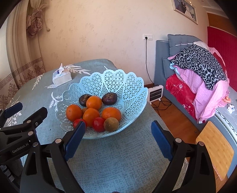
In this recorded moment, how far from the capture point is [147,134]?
160mm

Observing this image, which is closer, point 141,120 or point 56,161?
point 56,161

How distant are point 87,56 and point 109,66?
755 millimetres

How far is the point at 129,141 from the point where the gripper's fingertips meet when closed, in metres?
0.057

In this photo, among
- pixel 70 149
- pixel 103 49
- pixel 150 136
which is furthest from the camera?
pixel 103 49

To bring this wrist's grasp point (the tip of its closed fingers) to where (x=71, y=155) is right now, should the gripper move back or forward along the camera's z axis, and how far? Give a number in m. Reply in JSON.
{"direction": "back", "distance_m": 0.067}

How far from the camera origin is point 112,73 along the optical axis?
0.273 m

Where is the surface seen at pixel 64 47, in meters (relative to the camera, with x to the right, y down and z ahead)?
(-0.672, -0.635, 0.896)

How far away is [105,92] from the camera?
27.9 centimetres

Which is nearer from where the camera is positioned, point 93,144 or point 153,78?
point 93,144

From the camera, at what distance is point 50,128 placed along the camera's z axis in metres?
0.187

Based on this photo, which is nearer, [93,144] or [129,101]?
[93,144]

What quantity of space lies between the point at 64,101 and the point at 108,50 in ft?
3.588

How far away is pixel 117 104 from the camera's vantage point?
235 millimetres

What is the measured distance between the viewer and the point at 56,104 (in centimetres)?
18.6

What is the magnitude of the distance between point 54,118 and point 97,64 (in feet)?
1.309

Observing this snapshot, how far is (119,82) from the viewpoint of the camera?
10.51 inches

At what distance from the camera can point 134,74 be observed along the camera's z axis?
0.751 ft

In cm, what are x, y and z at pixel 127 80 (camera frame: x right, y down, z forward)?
(3.0, -4.7, 24.9)

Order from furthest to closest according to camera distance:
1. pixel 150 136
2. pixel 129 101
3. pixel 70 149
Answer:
pixel 129 101
pixel 150 136
pixel 70 149

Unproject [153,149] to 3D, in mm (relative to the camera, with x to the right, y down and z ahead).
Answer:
(64, 90, 132)

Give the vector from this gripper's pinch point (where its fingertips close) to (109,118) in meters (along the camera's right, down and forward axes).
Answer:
(-0.015, 0.000, 0.025)

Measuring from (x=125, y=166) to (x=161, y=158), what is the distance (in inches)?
2.44

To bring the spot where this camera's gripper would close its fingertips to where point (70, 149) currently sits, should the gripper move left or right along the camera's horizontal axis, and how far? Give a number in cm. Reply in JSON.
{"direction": "left", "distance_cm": 4.3}

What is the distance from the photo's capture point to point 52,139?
16.2cm

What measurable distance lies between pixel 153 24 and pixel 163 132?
1.591 metres

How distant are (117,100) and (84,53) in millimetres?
1063
